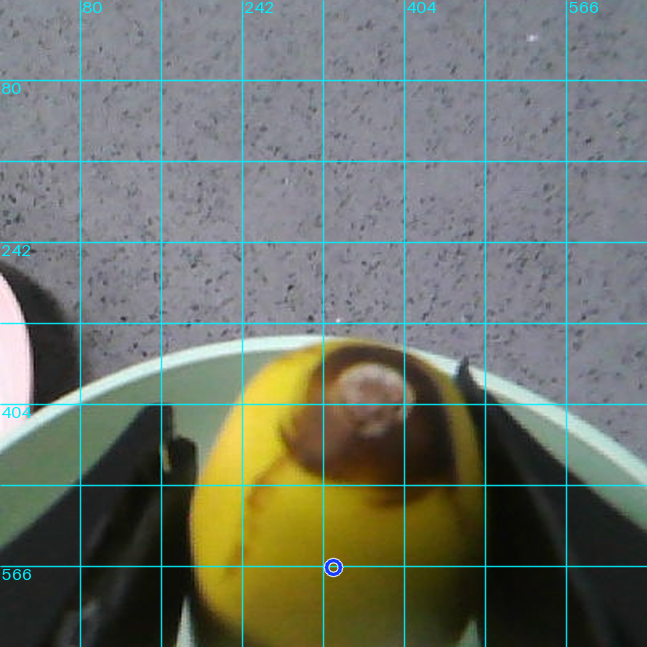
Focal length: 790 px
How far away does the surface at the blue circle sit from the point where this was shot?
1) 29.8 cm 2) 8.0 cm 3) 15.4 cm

2)

